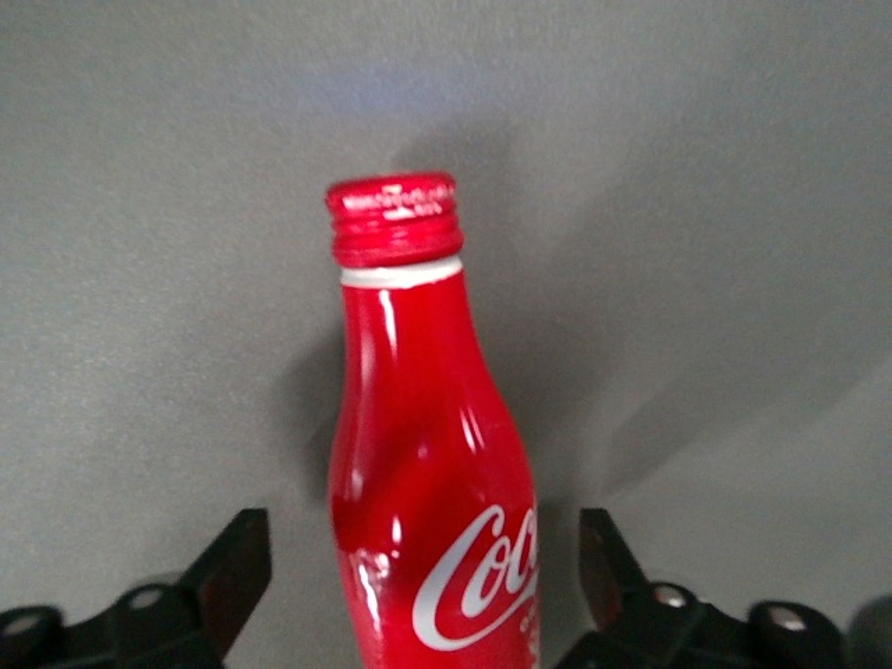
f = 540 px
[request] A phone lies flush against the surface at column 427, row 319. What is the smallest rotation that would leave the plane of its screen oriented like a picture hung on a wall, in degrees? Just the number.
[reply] 72
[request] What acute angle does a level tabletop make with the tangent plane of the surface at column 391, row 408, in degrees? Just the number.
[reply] 21
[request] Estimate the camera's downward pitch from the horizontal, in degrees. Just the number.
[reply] 74
